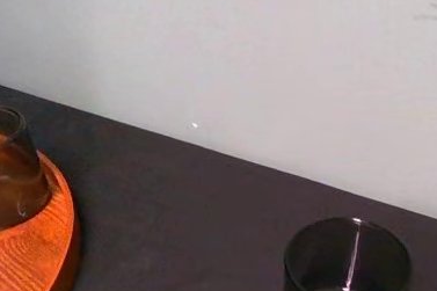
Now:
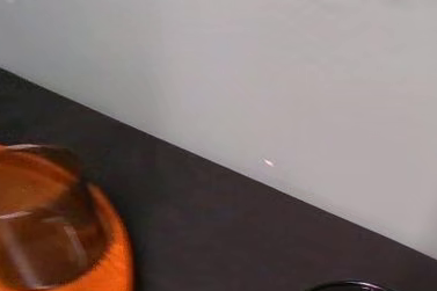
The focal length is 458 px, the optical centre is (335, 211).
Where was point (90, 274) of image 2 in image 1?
[38, 217]
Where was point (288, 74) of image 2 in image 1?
[201, 41]
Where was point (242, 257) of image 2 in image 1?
[174, 198]
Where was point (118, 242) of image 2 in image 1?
[61, 193]
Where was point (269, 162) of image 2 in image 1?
[195, 125]
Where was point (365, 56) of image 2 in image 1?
[263, 18]
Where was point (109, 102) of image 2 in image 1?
[42, 84]
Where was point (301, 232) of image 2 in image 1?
[226, 177]
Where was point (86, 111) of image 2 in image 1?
[19, 95]
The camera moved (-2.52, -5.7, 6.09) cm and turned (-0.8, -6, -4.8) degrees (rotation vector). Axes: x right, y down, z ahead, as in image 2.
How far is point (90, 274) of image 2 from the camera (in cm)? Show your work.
Same point in image 1: (38, 217)
Lens distortion: small
Without the rotation = (38, 217) rotated by (0.8, 6, 4.8) degrees = (103, 189)
Disparity in y = 189 - 274 = -85 px
Pixels from centre = 189 - 211 = -22 px
Depth = (focal length * move down - pixels from centre * move ahead) / disparity = (458 * (-5.7) - (-22) * 6.09) / (-85) = (-2610.6 - (-133.98)) / (-85) = -2476.62 / (-85) = 29.1 cm
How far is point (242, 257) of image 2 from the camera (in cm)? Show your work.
Same point in image 1: (174, 198)
Lens distortion: small
Without the rotation = (174, 198) rotated by (0.8, 6, 4.8) degrees = (228, 181)
Disparity in y = 181 - 257 = -76 px
Pixels from centre = 181 - 211 = -30 px
Depth = (focal length * move down - pixels from centre * move ahead) / disparity = (458 * (-5.7) - (-30) * 6.09) / (-76) = (-2610.6 - (-182.7)) / (-76) = -2427.9 / (-76) = 31.9 cm
